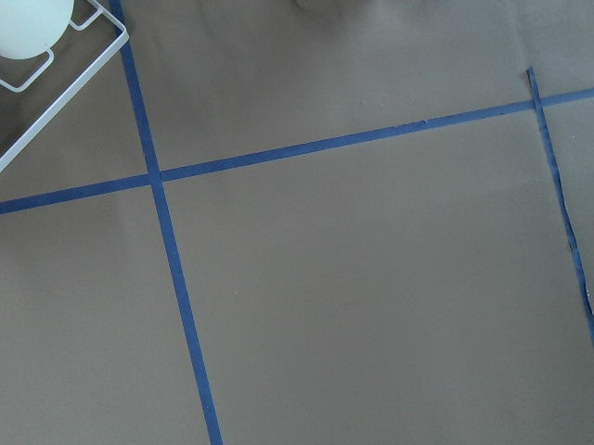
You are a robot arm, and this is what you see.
<question>Tell which is farther away: the surface at (553, 77) or the surface at (235, 40).</question>
<answer>The surface at (553, 77) sits farther back.</answer>
<question>Tell which is farther away: the surface at (377, 303) or the surface at (29, 233).</question>
<answer>The surface at (377, 303) sits farther back.</answer>
<question>In this picture, how far from the camera is the surface at (259, 347)?</question>
<answer>It's about 38.7 centimetres away.</answer>
